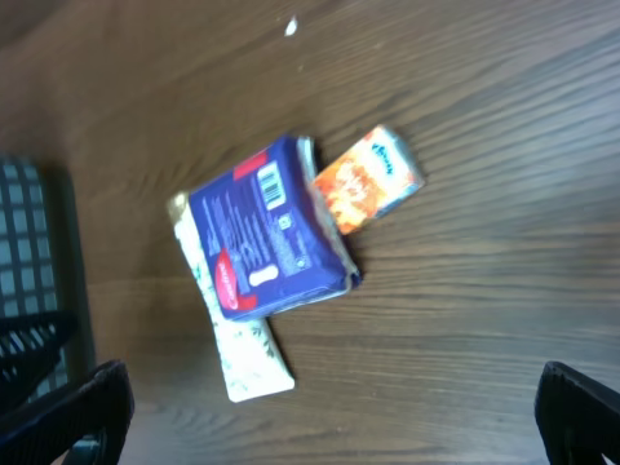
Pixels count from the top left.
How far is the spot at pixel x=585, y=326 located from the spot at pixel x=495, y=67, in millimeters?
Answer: My estimate is 185mm.
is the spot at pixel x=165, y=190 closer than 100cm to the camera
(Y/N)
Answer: Y.
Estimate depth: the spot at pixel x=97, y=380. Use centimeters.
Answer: Looks like 8.5cm.
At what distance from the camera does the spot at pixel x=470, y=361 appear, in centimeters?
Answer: It's roughly 31.1cm from the lens.
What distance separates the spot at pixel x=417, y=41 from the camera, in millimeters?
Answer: Somewhere near 309mm.
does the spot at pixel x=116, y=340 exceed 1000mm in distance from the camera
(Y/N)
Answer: N.
